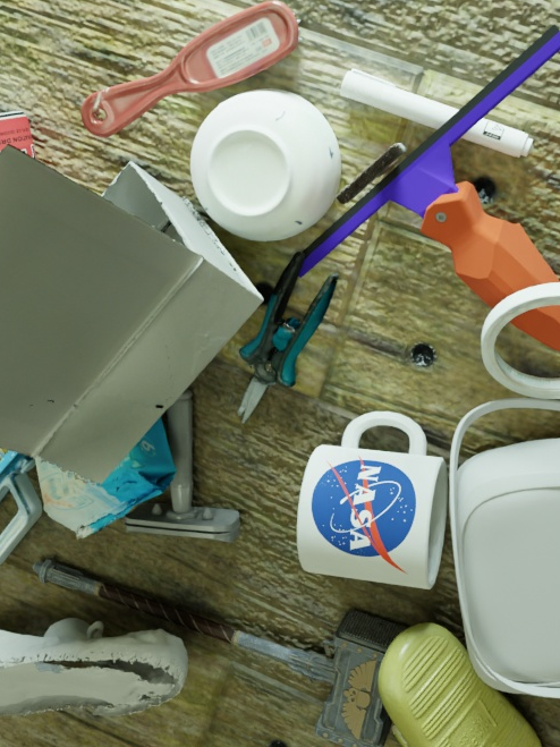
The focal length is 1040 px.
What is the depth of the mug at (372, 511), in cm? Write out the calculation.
Opposite edges: (373, 411), (373, 582)
Actual size ≈ 12.3 cm
Size in pixels = 582 − 411 = 171 px
Depth = focal length × actual size / size in pixels = 1040 × 12.3 / 171 = 74.8 cm
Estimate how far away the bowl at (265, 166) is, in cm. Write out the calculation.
Opposite edges: (189, 163), (341, 163)
Actual size ≈ 10.4 cm
Size in pixels = 341 − 189 = 152 px
Depth = focal length × actual size / size in pixels = 1040 × 10.4 / 152 = 71.2 cm
